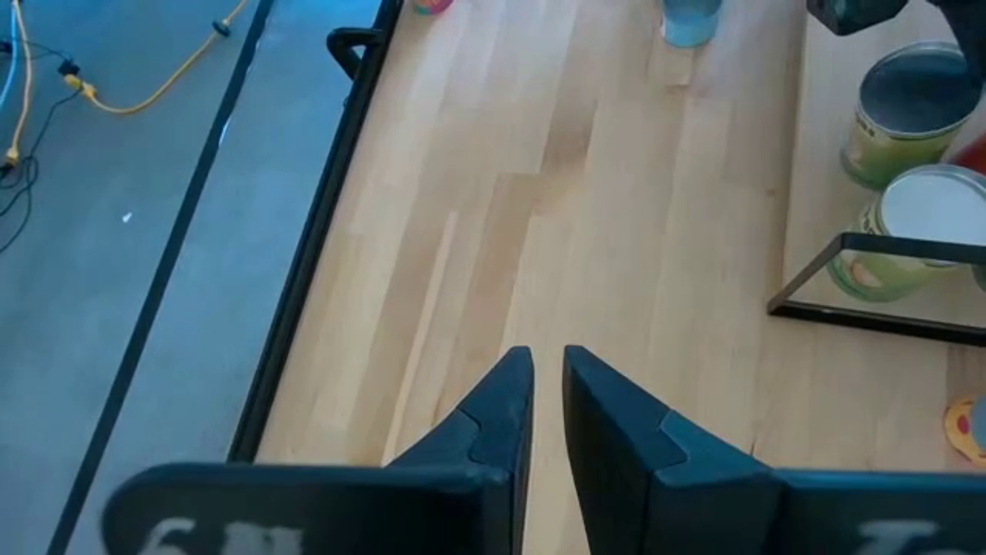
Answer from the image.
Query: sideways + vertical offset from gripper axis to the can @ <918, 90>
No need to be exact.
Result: 28 centimetres to the right and 6 centimetres up
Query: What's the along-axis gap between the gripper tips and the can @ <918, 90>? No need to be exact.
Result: About 27 centimetres
